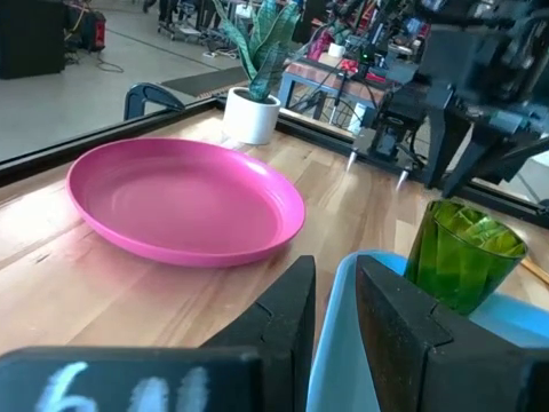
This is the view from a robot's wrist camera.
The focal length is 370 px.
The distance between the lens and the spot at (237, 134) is 67.1 cm.
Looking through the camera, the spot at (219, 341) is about 6.1 cm away.
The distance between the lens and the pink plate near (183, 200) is 44.5 cm.
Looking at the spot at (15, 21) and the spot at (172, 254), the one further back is the spot at (15, 21).
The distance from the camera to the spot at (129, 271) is 33.4 cm.
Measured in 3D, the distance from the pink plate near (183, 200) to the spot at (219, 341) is 39.7 cm.
